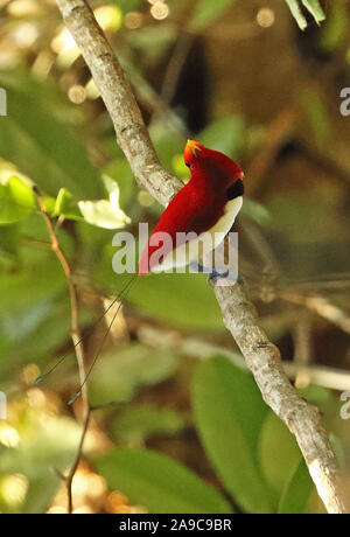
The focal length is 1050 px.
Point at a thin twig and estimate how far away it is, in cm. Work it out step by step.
Pixel: (75, 343)
Edges: (37, 194), (70, 511)
Apparent span = √((70 - 37)² + (511 - 194)²) = 319 px
Real span ≈ 31.4 cm
Depth = focal length · real span / apparent span = 1050 · 31.4 / 319 = 103.4 cm
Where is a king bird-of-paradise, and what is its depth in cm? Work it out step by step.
Pixel: (190, 222)
Edges: (69, 402), (232, 161)
Apparent span = √((232 - 69)² + (402 - 161)²) = 291 px
Real span ≈ 21.4 cm
Depth = focal length · real span / apparent span = 1050 · 21.4 / 291 = 77.2 cm
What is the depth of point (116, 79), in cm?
91.4
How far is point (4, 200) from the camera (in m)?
0.965
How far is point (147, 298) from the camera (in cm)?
123.7
